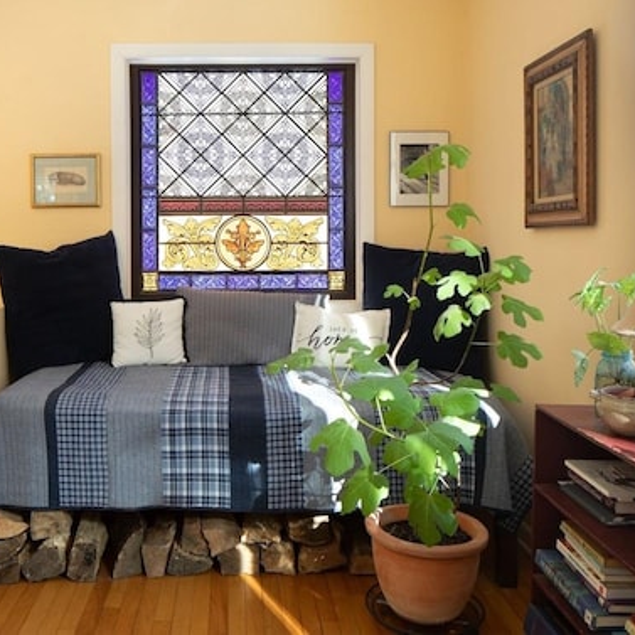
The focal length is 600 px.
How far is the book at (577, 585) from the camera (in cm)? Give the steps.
Endpoints: (535, 554), (623, 628)
Actual size ~ 28.4 cm
Apparent size = sqrt((623 - 535)**2 + (628 - 554)**2) = 115 px
Depth = focal length * actual size / apparent size = 600 * 28.4 / 115 = 148.2 cm
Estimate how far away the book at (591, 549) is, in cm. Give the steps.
Endpoints: (561, 521), (630, 574)
Actual size ~ 21.3 cm
Apparent size = sqrt((630 - 561)**2 + (574 - 521)**2) = 87 px
Depth = focal length * actual size / apparent size = 600 * 21.3 / 87 = 146.9 cm
